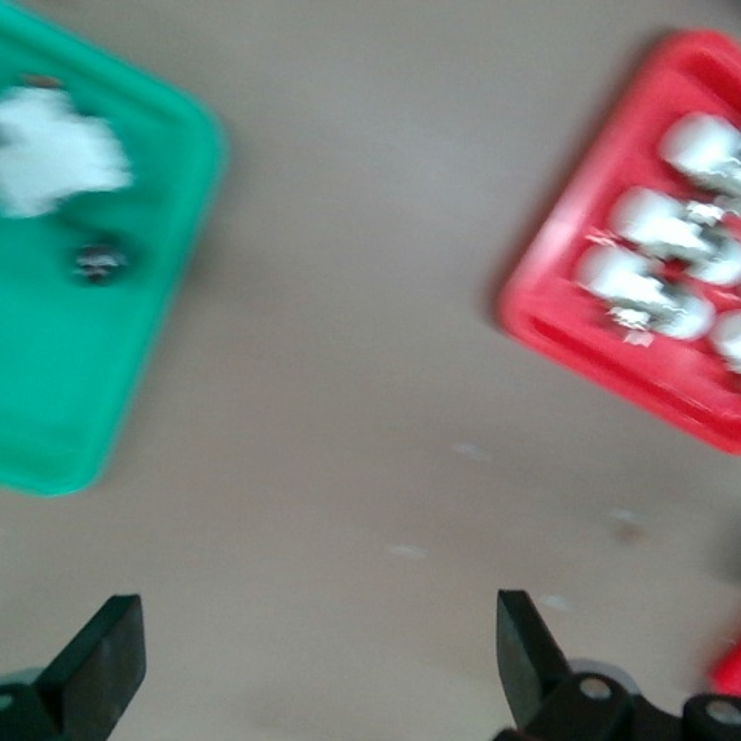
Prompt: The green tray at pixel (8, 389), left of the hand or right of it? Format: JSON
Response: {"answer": "left"}

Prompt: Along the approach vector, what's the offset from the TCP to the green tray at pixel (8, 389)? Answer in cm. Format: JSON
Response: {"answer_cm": 31.4}

